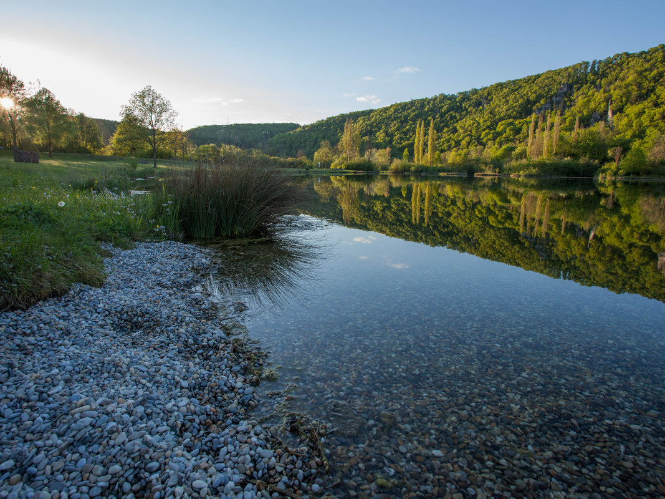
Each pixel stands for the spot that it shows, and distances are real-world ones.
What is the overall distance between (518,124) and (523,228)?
264 feet

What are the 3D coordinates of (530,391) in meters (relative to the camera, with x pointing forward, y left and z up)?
(2.90, -1.71, -1.22)

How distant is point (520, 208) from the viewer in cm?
1513

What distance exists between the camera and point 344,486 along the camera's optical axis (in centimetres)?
201

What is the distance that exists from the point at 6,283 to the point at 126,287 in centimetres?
132

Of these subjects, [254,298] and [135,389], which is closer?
[135,389]

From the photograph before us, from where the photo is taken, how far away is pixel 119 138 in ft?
127

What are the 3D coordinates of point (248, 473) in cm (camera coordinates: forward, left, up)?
(196, 49, -132)

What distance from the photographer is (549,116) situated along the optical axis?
2232 inches

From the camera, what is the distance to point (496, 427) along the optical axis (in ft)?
8.13

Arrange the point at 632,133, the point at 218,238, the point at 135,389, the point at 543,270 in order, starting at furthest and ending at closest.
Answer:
1. the point at 632,133
2. the point at 218,238
3. the point at 543,270
4. the point at 135,389

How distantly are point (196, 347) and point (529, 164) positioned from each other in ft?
181

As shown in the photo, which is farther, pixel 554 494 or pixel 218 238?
pixel 218 238

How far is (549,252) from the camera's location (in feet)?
25.1

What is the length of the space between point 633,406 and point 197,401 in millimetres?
3441

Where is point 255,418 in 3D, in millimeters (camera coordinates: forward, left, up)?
(2525, 582, -1277)

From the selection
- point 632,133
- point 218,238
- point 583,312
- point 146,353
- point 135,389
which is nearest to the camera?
point 135,389

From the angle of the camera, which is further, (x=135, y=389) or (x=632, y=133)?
(x=632, y=133)

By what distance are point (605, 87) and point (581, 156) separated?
42.2 metres

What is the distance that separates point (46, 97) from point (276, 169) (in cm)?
4175

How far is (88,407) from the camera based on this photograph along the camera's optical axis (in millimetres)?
2120

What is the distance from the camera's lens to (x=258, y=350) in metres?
3.51

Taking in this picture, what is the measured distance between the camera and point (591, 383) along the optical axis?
3.01 m
